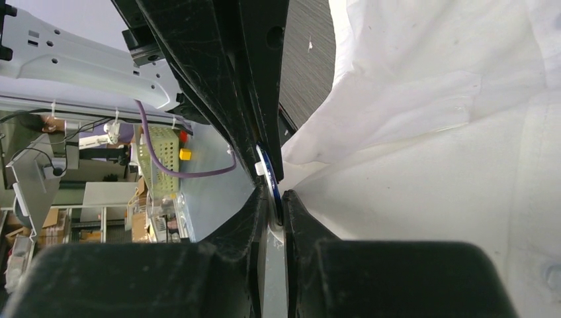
1. Please report the distance between the lens and the spot at (388, 81). Use cm.
27.4 centimeters
2. Give the depth of the spot at (20, 25) relative to the camera. Use cm.
30.1 centimeters
3. The spot at (219, 42) — depth, in cm?
10.3 centimeters
4. From this vantage point, how far off is the spot at (13, 261), in cm?
298.9 centimeters
5. In terms of distance to the camera, which is greater: the spot at (302, 22) or the spot at (522, 45)?
the spot at (302, 22)
6. Let me know the depth of the spot at (346, 91). Use cm.
29.1 centimeters
